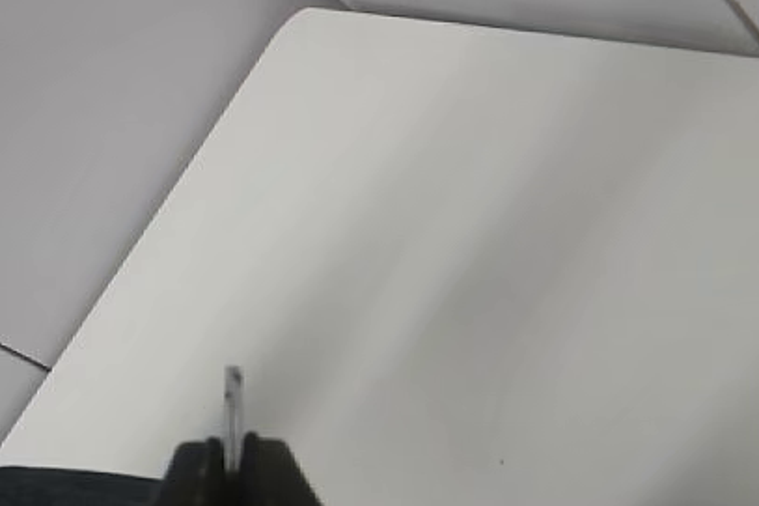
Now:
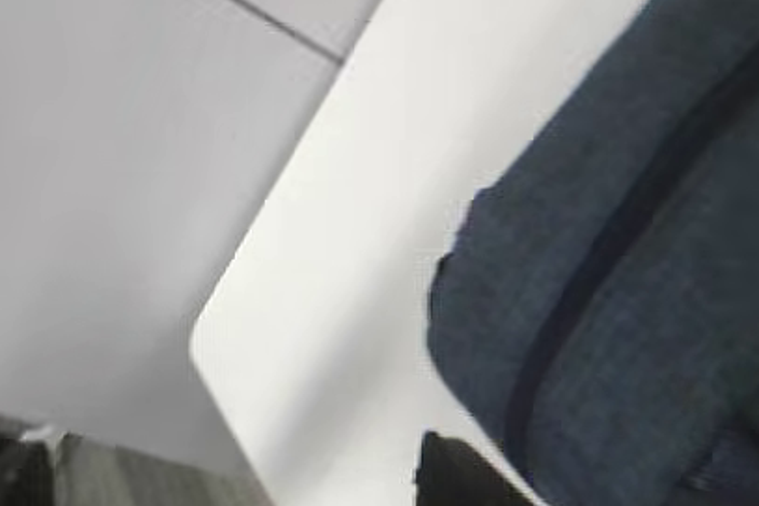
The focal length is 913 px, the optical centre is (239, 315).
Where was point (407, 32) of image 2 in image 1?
[88, 348]
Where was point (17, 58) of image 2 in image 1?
out of view
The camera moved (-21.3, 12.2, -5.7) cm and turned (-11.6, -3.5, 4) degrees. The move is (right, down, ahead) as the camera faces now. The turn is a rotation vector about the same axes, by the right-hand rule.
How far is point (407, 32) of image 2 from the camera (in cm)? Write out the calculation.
Match in image 1: (88, 348)
Lens distortion: small
Corrected for the turn = (88, 348) rotated by (11.6, 3.5, -4) degrees = (140, 171)
Disparity in x = 140 - 407 = -267 px
Pixels from centre = 140 - 239 = -99 px
Depth = (focal length · move right - pixels from centre · move ahead) / disparity = (913 · (-21.3) - (-99) · (-5.7)) / (-267) = (-19446.9 - 564.3) / (-267) = -20011.2 / (-267) = 74.9 cm
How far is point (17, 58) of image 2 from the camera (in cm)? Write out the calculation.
Match in image 1: out of view, so can't triangulate
Depth by eye ≈ 70.5 cm
